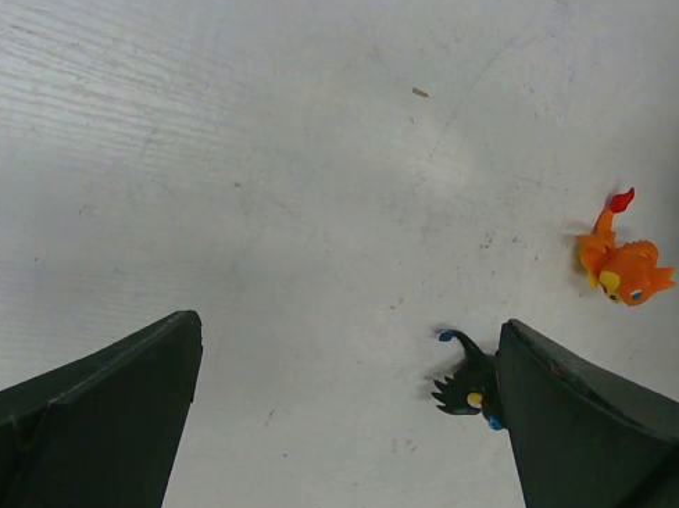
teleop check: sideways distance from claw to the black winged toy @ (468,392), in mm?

Right: 71 mm

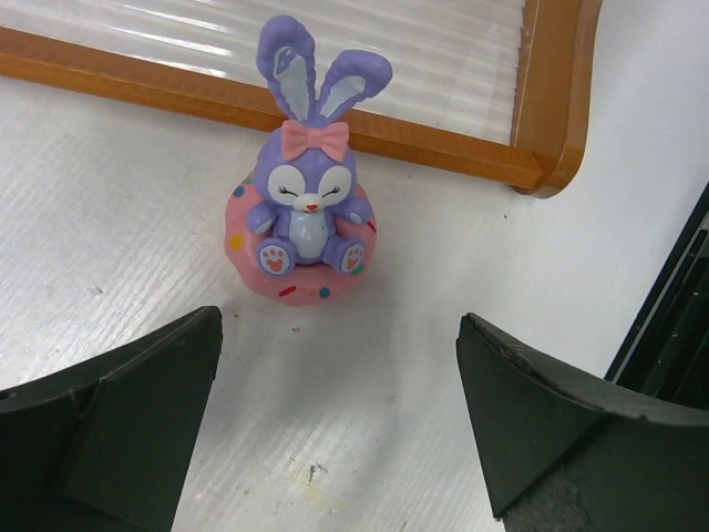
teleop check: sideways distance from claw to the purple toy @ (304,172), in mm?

Left: 11 mm

